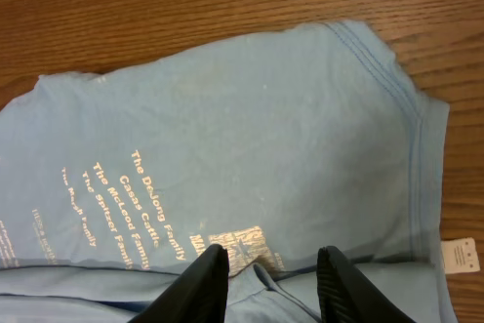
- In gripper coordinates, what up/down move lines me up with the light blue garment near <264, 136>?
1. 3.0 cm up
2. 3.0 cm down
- 2
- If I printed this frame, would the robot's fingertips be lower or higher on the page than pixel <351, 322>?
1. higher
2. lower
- 1
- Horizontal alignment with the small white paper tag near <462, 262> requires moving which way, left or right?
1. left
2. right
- 2
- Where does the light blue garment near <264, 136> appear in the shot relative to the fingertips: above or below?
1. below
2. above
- 2
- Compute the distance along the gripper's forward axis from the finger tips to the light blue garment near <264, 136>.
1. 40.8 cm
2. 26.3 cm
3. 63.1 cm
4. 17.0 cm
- 4
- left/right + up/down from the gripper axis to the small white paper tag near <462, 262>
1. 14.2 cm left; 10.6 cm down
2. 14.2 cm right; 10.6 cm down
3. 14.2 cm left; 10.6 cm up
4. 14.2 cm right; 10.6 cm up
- 2
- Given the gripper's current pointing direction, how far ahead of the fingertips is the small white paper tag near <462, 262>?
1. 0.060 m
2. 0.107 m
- 2
